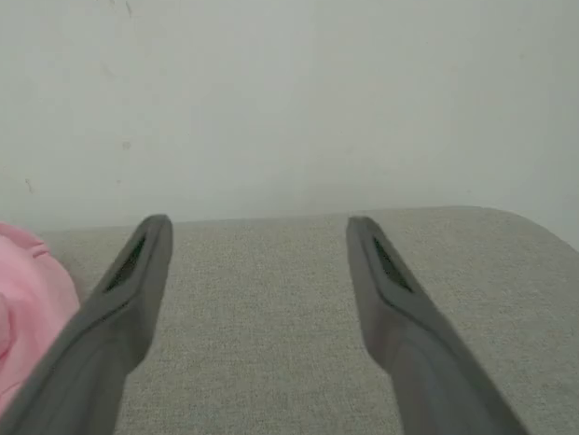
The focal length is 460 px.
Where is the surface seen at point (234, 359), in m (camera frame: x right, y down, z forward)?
(-0.034, 0.085, 0.286)

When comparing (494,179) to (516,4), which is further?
(494,179)

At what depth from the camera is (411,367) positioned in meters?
0.075

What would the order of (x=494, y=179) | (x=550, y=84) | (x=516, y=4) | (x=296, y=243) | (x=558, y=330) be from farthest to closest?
(x=494, y=179) → (x=550, y=84) → (x=516, y=4) → (x=296, y=243) → (x=558, y=330)

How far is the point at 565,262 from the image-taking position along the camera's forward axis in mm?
419

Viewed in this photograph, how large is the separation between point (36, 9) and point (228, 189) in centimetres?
29.1

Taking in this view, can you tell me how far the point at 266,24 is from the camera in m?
0.476

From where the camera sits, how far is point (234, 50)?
19.14 inches

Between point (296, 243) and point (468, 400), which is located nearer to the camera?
point (468, 400)

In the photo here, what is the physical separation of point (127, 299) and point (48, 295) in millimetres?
230

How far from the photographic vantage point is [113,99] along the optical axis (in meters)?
0.498

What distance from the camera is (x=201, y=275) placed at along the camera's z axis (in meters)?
0.360

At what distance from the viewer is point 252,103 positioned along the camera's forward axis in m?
0.521

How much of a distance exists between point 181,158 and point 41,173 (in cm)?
16.9

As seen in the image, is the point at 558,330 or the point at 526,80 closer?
the point at 558,330

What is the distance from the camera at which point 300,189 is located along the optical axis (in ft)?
1.937

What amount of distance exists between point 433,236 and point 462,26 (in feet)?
0.804

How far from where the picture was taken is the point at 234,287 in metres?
0.348

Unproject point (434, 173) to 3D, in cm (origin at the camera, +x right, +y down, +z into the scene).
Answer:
(18.3, -5.7, 60.1)

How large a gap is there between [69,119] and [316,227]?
30.6 centimetres

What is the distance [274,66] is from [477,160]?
28.9 centimetres

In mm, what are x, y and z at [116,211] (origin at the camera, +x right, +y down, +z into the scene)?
(-221, -7, 574)

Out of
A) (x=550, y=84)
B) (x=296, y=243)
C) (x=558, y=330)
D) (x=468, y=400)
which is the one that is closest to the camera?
(x=468, y=400)
